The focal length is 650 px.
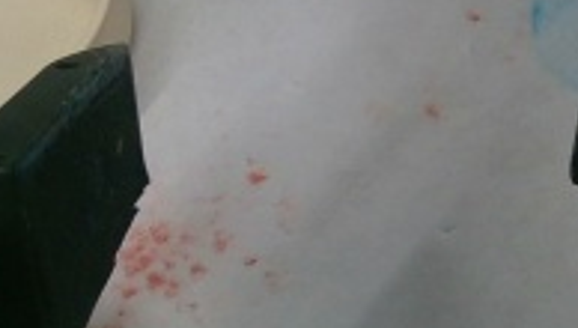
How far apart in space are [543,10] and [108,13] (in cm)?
11.4

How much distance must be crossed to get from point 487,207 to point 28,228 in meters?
0.100

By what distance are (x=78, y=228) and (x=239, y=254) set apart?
7.0 cm

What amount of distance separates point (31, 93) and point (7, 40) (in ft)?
0.412

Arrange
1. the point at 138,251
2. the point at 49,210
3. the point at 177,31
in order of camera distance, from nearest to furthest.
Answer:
the point at 49,210
the point at 138,251
the point at 177,31

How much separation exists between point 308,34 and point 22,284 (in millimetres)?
115

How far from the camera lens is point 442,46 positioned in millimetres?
163

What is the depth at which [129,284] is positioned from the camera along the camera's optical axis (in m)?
0.160

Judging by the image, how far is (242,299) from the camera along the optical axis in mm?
150

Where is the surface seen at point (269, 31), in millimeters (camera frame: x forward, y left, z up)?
(180, 5, 37)

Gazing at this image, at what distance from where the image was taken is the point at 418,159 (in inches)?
5.99

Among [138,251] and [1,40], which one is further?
[1,40]

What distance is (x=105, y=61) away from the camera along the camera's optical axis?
0.333ft

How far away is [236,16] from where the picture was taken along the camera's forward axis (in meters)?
0.185

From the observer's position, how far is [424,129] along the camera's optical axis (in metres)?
0.155

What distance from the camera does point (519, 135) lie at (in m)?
0.148

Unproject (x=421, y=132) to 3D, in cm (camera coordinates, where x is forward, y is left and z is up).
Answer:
(15.5, -3.2, 0.8)

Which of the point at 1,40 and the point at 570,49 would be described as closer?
the point at 570,49

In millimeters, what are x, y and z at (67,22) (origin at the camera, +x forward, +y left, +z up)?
(199, 67, 43)

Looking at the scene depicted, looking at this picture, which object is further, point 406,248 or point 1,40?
point 1,40

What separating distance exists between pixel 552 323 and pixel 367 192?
4.9 cm

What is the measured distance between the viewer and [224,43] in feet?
0.598

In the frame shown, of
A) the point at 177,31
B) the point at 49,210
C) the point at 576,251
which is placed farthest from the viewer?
the point at 177,31
